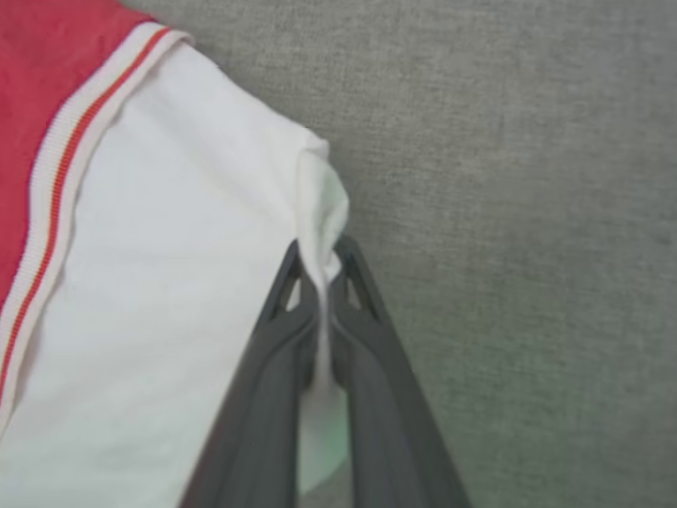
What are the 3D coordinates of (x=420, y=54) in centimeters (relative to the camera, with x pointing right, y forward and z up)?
(2.6, 14.1, 6.2)

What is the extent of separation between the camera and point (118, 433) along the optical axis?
12.3cm

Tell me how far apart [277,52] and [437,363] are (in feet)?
0.35

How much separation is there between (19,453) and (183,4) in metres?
0.15

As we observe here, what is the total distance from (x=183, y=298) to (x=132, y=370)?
2.4cm

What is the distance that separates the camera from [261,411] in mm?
65

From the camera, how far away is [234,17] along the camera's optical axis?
15.1 cm

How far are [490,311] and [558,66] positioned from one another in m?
0.07

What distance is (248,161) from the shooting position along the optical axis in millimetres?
124

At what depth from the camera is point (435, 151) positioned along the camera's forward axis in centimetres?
13.7

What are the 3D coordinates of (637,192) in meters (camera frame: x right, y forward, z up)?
(0.083, 0.130, 0.017)

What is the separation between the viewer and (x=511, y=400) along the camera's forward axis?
5.06 inches

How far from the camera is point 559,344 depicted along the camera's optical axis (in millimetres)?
128

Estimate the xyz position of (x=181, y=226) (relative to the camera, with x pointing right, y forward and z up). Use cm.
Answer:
(-4.3, 12.7, 0.8)

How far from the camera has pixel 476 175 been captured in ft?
0.44

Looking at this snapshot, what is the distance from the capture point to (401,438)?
64 millimetres

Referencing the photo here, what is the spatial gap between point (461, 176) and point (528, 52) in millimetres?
44

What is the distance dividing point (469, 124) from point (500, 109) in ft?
0.03
